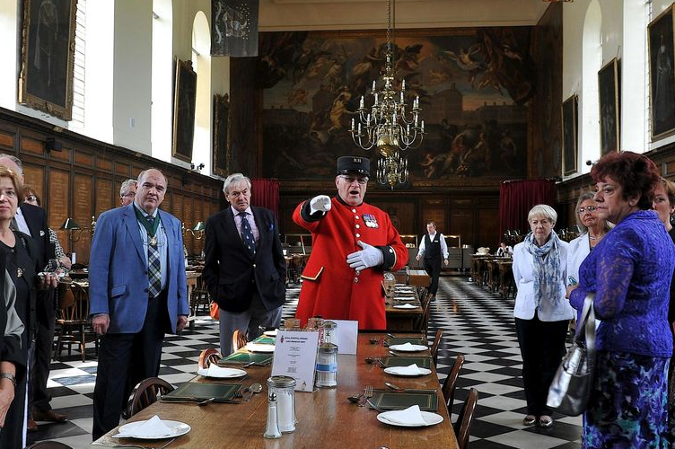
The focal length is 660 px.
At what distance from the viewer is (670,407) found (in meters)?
3.00

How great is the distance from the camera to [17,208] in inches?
139

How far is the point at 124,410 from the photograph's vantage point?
13.7ft

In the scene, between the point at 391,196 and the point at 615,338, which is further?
the point at 391,196

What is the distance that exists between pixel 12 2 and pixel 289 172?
49.2 ft

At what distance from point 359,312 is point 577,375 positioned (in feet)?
5.07

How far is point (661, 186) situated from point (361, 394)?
1.47 meters

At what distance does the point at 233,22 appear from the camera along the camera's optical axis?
13964 millimetres

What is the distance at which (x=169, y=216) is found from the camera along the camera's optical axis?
13.2ft

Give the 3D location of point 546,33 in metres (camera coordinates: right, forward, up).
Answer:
(6.56, 21.39, 6.00)

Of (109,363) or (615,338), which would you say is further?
(109,363)

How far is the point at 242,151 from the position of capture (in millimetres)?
22047

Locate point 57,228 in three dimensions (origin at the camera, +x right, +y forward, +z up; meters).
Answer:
(-4.56, 10.55, -0.07)

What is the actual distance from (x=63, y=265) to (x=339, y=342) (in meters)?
3.62

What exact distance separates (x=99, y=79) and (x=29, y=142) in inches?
121

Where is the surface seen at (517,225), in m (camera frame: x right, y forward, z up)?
(5.84, 21.82, -0.06)

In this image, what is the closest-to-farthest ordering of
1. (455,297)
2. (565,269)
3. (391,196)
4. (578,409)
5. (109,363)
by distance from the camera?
(578,409)
(109,363)
(565,269)
(455,297)
(391,196)

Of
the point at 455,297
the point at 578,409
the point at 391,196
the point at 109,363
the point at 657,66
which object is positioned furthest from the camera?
the point at 391,196

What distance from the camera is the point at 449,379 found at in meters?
2.87

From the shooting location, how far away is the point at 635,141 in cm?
1387

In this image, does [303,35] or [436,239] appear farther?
[303,35]

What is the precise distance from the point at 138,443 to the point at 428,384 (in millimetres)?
1220

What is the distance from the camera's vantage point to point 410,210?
23368 millimetres
